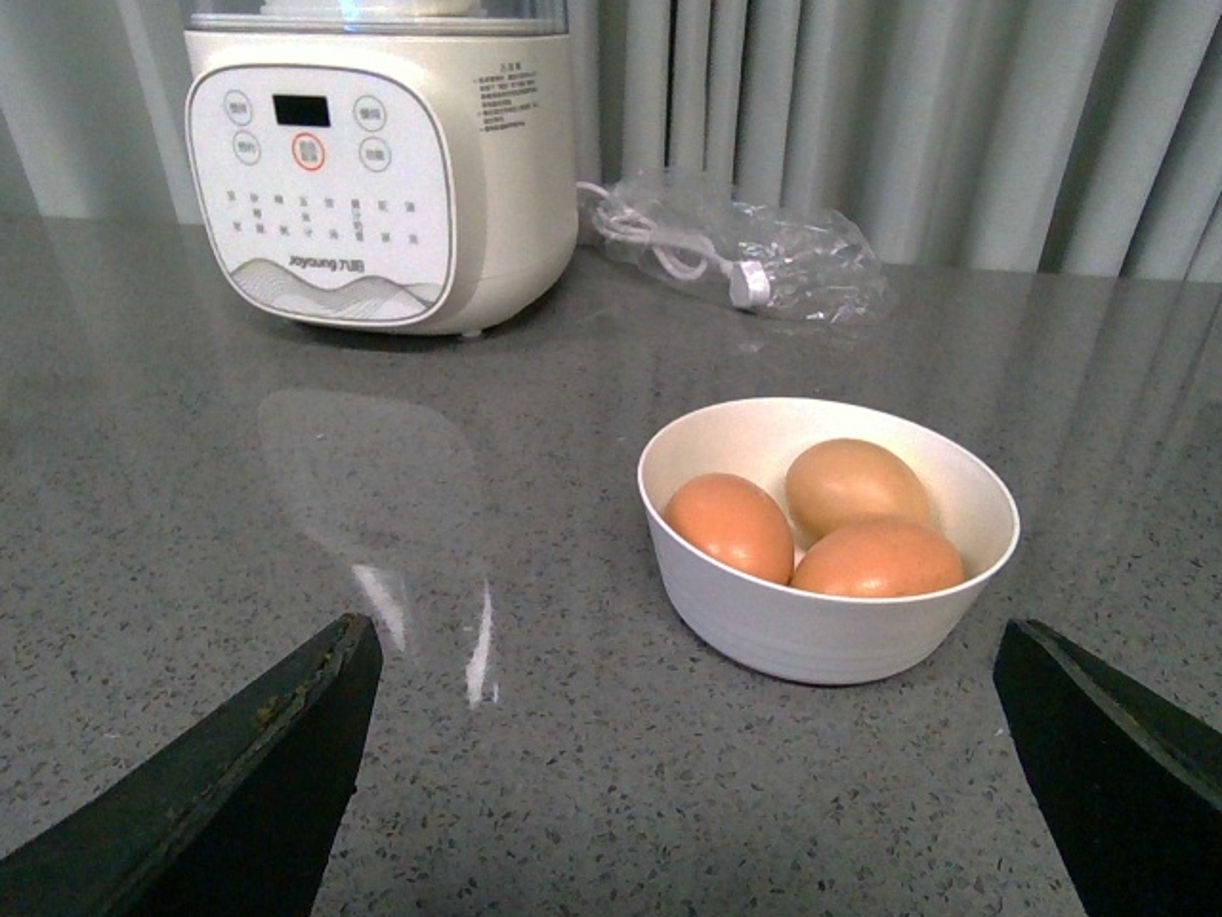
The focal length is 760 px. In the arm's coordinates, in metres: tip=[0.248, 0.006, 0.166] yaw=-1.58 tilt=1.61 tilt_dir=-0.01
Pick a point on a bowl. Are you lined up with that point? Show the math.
Bowl: pixel (795, 635)
Spot straight below the gripper: below the image
Gap right in the image ~ 0.040 m
Gap up in the image ~ 0.085 m
Image right, in the arm's axes = (cos(yaw), sin(yaw)) = (cos(-1.58), sin(-1.58)) = (-0.009, -1.000)
Image up, in the arm's axes = (-sin(yaw), cos(yaw)) = (1.000, -0.009)
Move = gap right * image right + gap up * image up = 0.040 * (-0.009, -1.000) + 0.085 * (1.000, -0.009) = (0.085, -0.041) m
Target = tip + move = (0.248, 0.006) + (0.085, -0.041) = (0.333, -0.035) m
Distance to move = sqrt(0.085**2 + (-0.041)**2) = 0.094 m
Lined up (within 0.02 m)? 0.094 >= 0.02, so no
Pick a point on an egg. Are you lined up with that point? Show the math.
Egg: pixel (722, 514)
Spot straight below the gripper: below the image
Gap right in the image ~ 0.025 m
Gap up in the image ~ 0.125 m
Image right, in the arm's axes = (cos(yaw), sin(yaw)) = (cos(-1.58), sin(-1.58)) = (-0.009, -1.000)
Image up, in the arm's axes = (-sin(yaw), cos(yaw)) = (1.000, -0.009)
Move = gap right * image right + gap up * image up = 0.025 * (-0.009, -1.000) + 0.125 * (1.000, -0.009) = (0.125, -0.026) m
Target = tip + move = (0.248, 0.006) + (0.125, -0.026) = (0.373, -0.020) m
Distance to move = sqrt(0.125**2 + (-0.026)**2) = 0.128 m
Lined up (within 0.02 m)? 0.128 >= 0.02, so no
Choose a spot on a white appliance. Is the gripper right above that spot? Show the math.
White appliance: pixel (379, 144)
Spot straight below the gripper: below the image
Gap right in the image ~ -0.125 m
Gap up in the image ~ 0.326 m
Image right, in the arm's axes = (cos(yaw), sin(yaw)) = (cos(-1.58), sin(-1.58)) = (-0.009, -1.000)
Image up, in the arm's axes = (-sin(yaw), cos(yaw)) = (1.000, -0.009)
Move = gap right * image right + gap up * image up = -0.125 * (-0.009, -1.000) + 0.326 * (1.000, -0.009) = (0.327, 0.122) m
Target = tip + move = (0.248, 0.006) + (0.327, 0.122) = (0.575, 0.128) m
Distance to move = sqrt(0.327**2 + 0.122**2) = 0.349 m
Lined up (within 0.02 m)? 0.349 >= 0.02, so no
